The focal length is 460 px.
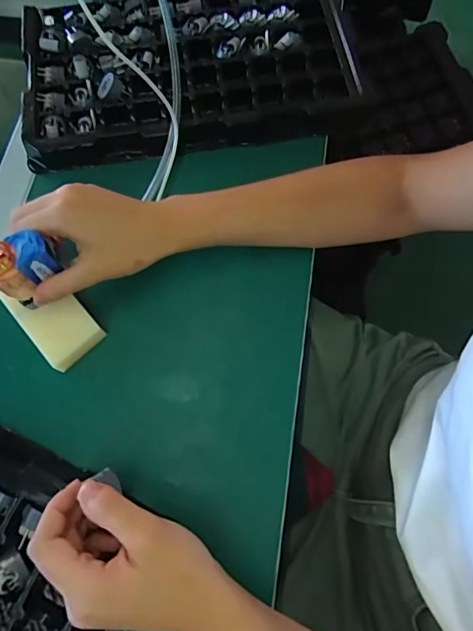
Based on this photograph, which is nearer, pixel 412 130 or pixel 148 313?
pixel 148 313

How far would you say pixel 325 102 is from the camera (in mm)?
446

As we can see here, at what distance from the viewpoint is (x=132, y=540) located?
292mm

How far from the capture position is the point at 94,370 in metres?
0.402

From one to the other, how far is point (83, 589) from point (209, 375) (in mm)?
178

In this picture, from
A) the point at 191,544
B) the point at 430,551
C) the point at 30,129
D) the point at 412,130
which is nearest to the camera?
the point at 191,544

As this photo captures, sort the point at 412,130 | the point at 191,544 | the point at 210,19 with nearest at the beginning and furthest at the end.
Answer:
the point at 191,544 → the point at 210,19 → the point at 412,130

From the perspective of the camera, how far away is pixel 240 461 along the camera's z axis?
39.1 centimetres

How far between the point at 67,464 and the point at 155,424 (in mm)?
77

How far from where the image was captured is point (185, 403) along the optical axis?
397 mm

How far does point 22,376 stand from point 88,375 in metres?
0.058

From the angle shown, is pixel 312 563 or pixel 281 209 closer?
pixel 281 209

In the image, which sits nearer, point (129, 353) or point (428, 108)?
point (129, 353)

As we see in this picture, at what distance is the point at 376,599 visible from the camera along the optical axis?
0.473 meters

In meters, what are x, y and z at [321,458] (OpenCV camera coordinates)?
(0.102, 0.172, 0.586)

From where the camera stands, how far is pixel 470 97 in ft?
1.857

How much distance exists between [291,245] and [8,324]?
26.6cm

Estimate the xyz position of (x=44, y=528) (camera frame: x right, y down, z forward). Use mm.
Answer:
(-119, 130, 290)

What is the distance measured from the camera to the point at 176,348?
406 mm

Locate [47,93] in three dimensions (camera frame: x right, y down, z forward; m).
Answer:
(-0.202, -0.236, 0.451)

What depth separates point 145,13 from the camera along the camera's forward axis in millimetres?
479

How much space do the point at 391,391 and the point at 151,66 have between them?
444mm

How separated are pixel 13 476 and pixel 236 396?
0.604 ft
